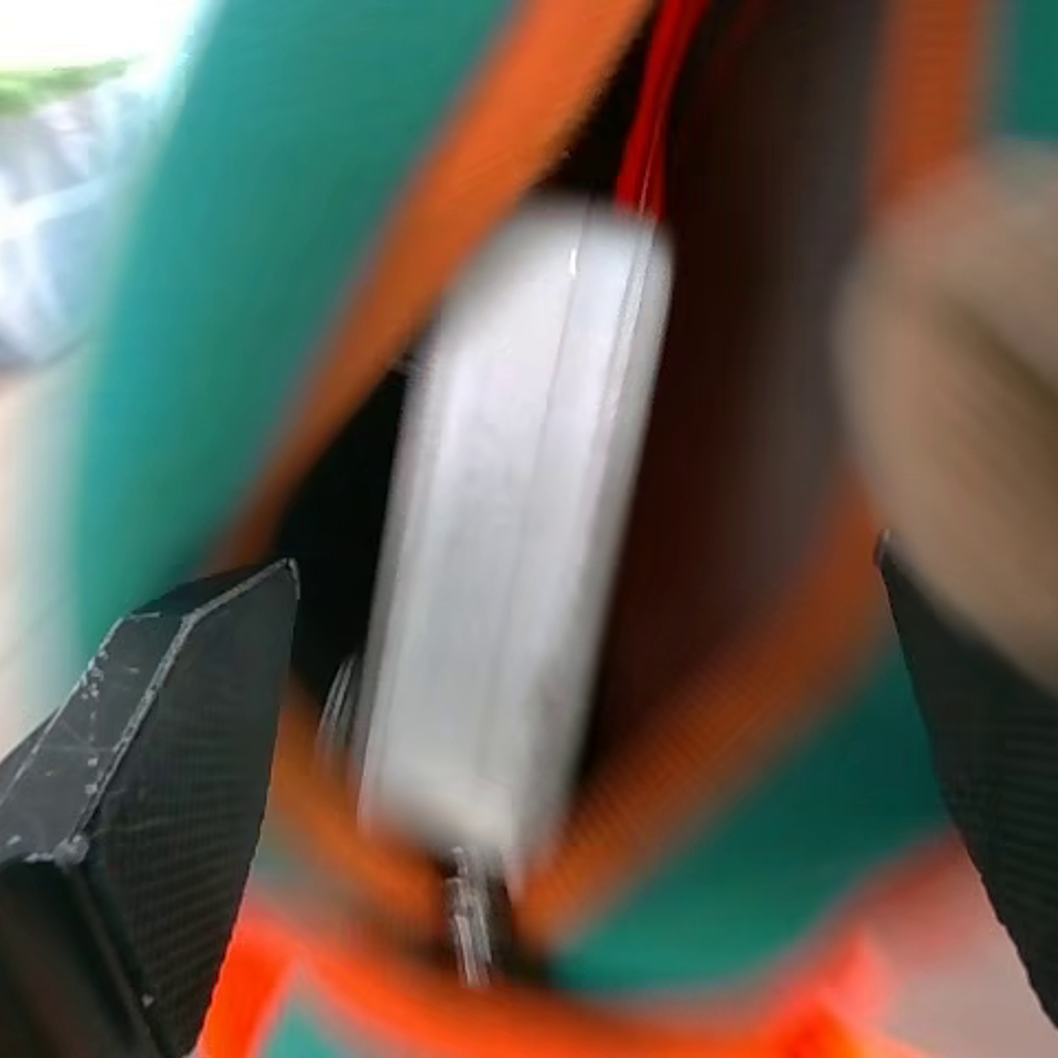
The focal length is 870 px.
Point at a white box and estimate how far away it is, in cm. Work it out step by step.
Pixel: (514, 552)
Edges: (441, 850), (568, 201)
Span in pixels = sqrt((568 - 441)**2 + (850 - 201)**2) = 661 px
Physical span ~ 7.5 cm
Depth = focal length * physical span / span in pixels = 870 * 7.5 / 661 = 9.9 cm
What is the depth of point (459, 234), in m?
0.079
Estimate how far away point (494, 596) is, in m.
0.098
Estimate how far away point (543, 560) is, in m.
0.096
